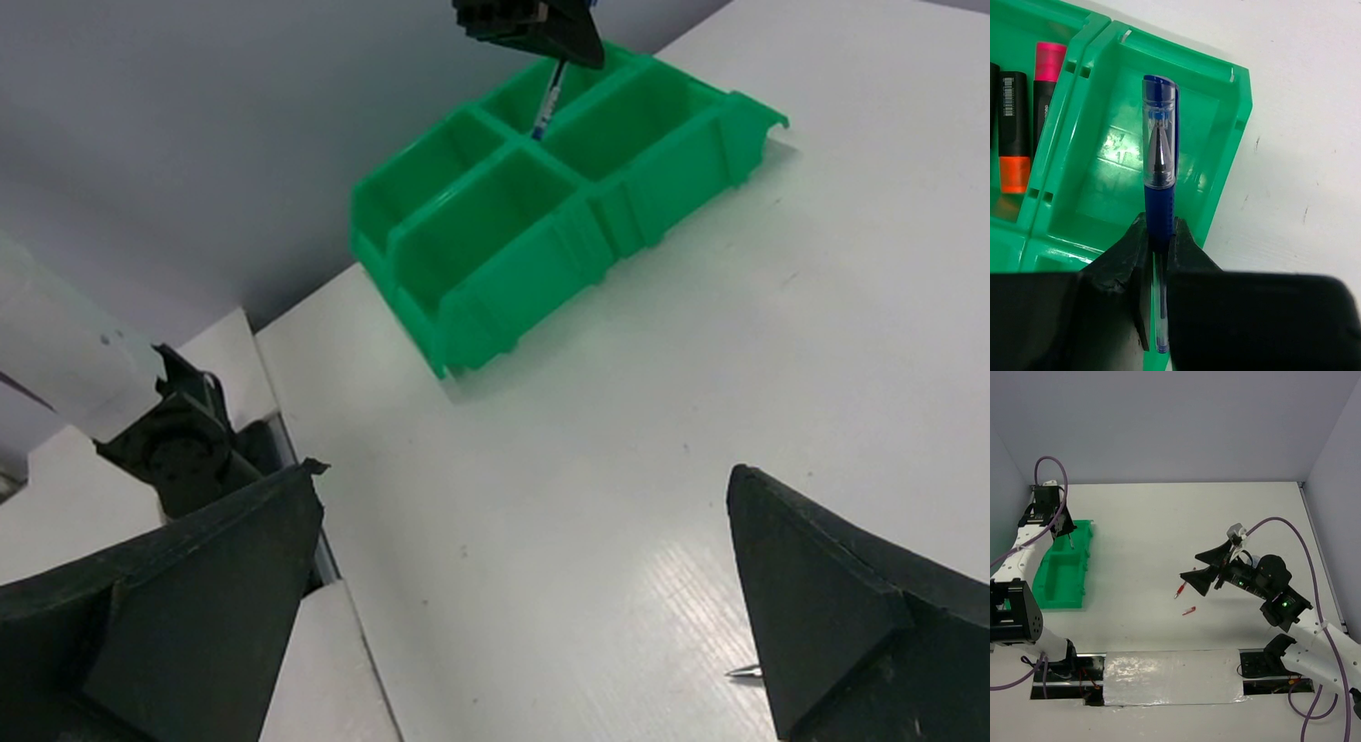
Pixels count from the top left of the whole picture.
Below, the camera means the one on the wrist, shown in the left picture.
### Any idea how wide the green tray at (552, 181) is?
334 millimeters

